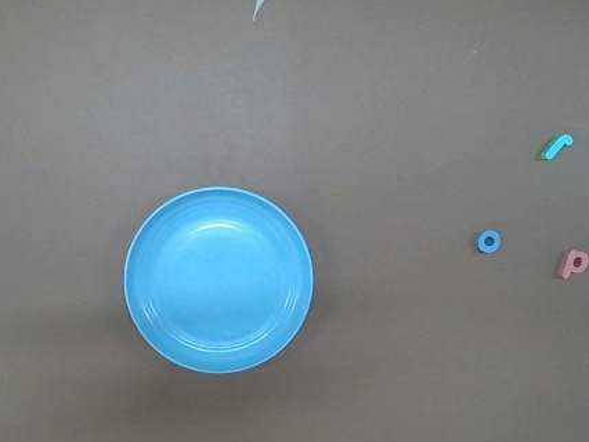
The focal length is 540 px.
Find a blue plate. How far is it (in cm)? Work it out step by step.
Position in the image: (217, 267)
Endpoints: (125, 280), (313, 280)
Size in the image = 313 - 125 = 188 px
Actual size ≈ 19.7 cm
Depth = focal length × actual size / size in the image = 540 × 19.7 / 188 = 56.6 cm
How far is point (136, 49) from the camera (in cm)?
54.1
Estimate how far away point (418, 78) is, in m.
0.556
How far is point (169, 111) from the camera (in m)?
0.553
